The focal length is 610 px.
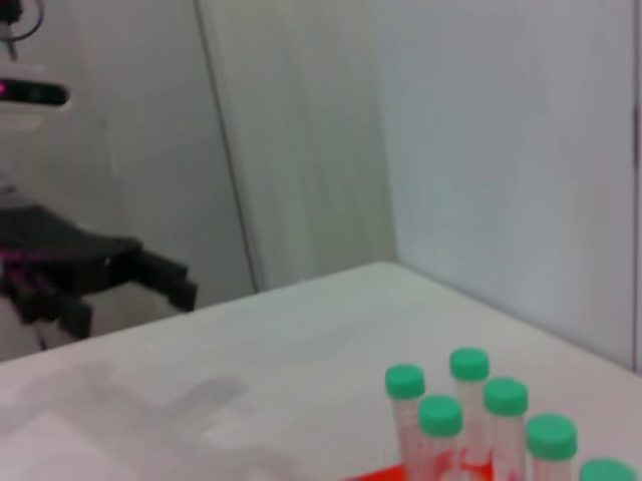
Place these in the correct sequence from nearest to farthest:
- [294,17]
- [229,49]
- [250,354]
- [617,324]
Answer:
[617,324] → [250,354] → [294,17] → [229,49]

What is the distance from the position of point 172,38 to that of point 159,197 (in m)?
0.368

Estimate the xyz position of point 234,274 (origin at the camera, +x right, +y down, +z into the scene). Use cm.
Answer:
(-24.6, 8.3, 159.0)

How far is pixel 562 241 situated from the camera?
560 millimetres

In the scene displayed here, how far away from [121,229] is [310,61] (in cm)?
65.9

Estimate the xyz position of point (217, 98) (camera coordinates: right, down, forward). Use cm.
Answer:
(-26.8, -34.8, 147.4)

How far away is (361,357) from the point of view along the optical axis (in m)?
0.612

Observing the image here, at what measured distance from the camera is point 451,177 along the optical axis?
0.690 metres

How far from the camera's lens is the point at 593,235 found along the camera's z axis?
52.6 cm

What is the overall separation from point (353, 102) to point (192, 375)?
56.7 cm

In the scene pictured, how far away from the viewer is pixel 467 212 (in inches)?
26.77

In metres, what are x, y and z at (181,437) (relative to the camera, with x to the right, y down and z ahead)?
(-0.124, 0.165, 0.516)

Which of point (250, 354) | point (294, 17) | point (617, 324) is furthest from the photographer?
point (294, 17)

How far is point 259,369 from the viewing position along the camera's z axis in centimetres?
61.5

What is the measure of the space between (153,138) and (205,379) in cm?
94.8

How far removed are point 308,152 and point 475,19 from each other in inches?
25.50

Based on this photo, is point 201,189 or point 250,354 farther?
point 201,189

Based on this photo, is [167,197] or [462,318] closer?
[462,318]

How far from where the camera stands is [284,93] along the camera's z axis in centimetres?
122.1

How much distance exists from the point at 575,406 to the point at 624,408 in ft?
0.116

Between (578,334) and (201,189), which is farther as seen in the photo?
(201,189)

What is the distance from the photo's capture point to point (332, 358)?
0.618 metres

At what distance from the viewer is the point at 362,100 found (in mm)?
986
